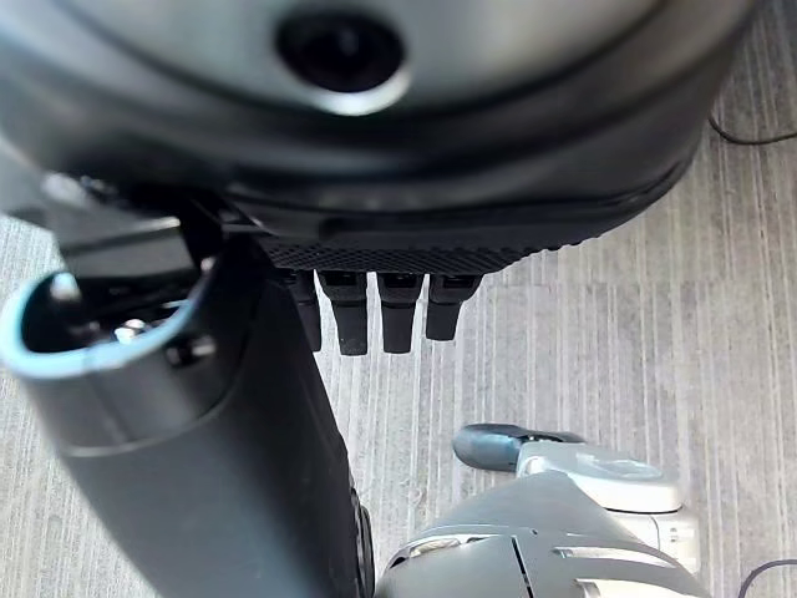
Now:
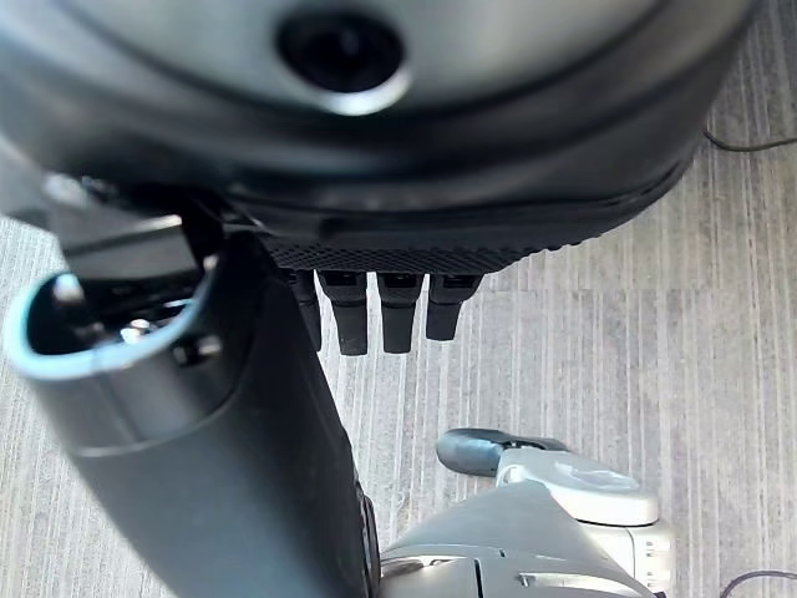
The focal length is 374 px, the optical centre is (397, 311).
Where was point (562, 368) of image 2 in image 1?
[577, 361]
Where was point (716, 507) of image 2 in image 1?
[735, 497]
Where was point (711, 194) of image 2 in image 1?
[722, 187]
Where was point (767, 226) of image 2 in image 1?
[778, 217]
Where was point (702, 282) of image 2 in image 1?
[716, 274]
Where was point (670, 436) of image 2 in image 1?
[687, 427]
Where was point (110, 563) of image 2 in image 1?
[125, 565]
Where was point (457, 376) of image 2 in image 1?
[472, 372]
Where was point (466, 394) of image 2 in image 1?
[481, 389]
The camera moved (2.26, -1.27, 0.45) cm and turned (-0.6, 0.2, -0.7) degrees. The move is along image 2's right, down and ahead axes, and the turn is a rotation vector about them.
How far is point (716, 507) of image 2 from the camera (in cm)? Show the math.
In image 1: (735, 497)
Lens distortion: small
Corrected for the turn = (735, 497) rotated by (0.6, -0.2, 0.7) degrees = (729, 496)
Disparity in x = 729 - 716 = 13 px
Pixels from centre = 729 - 397 = 332 px
Depth = (focal length * move right - pixels from centre * move ahead) / disparity = (374 * 2.26 - 332 * 0.45) / 13 = (845.24 - 149.4) / 13 = 695.84 / 13 = 53.5 cm
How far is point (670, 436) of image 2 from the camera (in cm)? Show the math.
In image 1: (687, 427)
Lens distortion: small
Corrected for the turn = (687, 427) rotated by (0.6, -0.2, 0.7) degrees = (683, 426)
Disparity in x = 683 - 670 = 13 px
Pixels from centre = 683 - 397 = 286 px
Depth = (focal length * move right - pixels from centre * move ahead) / disparity = (374 * 2.26 - 286 * 0.45) / 13 = (845.24 - 128.7) / 13 = 716.54 / 13 = 55.1 cm
